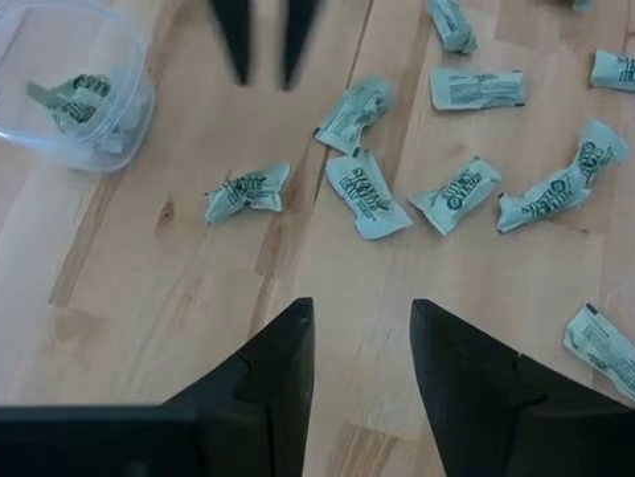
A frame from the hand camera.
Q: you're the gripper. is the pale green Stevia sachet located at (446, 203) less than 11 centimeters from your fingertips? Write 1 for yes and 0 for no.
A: 0
